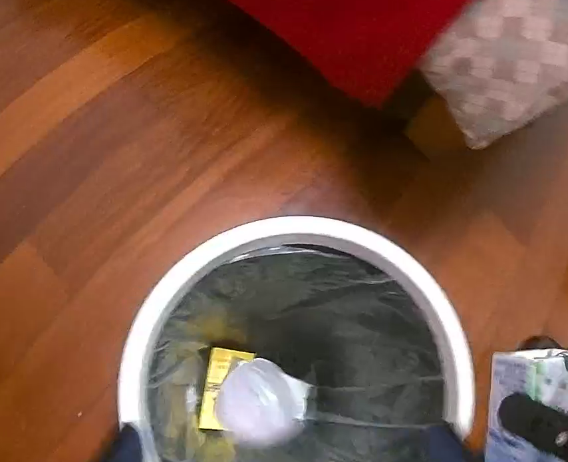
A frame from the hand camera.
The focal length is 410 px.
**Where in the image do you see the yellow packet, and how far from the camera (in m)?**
x=215, y=375, 0.453 m

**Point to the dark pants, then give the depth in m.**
I can't spot any dark pants.

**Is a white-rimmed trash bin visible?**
yes

